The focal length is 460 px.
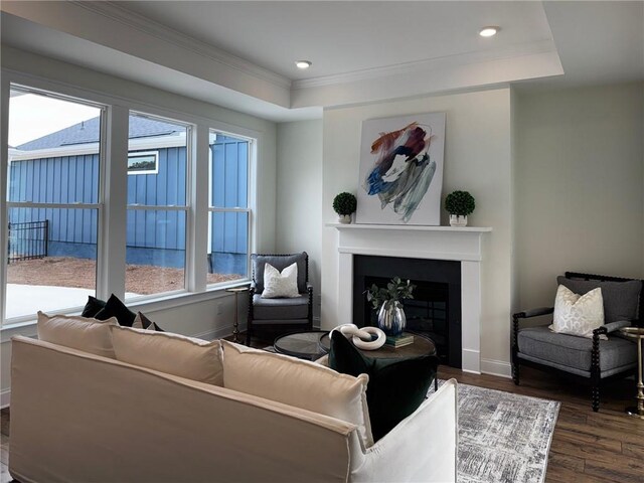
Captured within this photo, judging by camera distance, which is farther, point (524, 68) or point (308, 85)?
point (308, 85)

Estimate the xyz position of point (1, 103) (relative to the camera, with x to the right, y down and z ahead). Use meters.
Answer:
(-2.29, -0.99, 3.28)

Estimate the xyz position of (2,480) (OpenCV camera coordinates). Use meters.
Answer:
(-1.65, 1.23, 2.36)

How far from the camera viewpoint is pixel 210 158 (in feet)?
17.1

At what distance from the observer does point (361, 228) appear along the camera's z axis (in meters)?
4.73

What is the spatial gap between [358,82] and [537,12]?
1.88 metres

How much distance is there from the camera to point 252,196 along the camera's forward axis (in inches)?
228

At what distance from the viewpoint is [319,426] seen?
4.60ft

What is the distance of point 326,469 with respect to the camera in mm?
1382

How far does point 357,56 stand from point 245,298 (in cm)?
304

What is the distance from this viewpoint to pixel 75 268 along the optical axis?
3951 mm

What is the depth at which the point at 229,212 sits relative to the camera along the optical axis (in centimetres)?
552

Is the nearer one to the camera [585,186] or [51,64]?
[51,64]

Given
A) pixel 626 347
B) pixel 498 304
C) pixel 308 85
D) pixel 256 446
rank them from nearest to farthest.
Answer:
1. pixel 256 446
2. pixel 626 347
3. pixel 498 304
4. pixel 308 85

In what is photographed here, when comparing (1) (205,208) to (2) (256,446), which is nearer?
(2) (256,446)

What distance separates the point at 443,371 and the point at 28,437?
3216mm

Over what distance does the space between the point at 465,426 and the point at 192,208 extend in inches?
135

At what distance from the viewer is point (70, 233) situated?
3.89 meters

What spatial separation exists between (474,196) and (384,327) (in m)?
1.70

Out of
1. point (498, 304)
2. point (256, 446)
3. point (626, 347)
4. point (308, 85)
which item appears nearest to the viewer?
point (256, 446)

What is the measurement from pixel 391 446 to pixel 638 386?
2.72 meters

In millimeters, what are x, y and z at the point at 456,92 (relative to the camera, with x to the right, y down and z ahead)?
(1265, -1408, 4316)

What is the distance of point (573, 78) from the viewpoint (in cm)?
394
